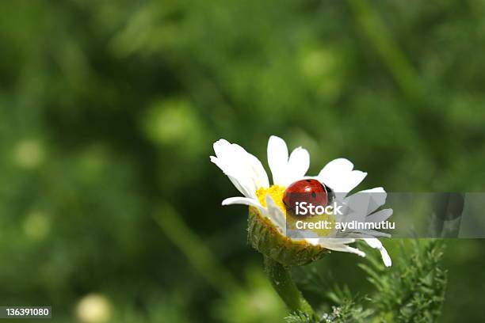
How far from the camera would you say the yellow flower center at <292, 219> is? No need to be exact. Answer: around 14 centimetres
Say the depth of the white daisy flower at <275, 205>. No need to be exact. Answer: around 13 centimetres
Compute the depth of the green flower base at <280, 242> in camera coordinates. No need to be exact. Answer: around 13 centimetres
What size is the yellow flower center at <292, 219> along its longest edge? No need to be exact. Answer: around 1 centimetre
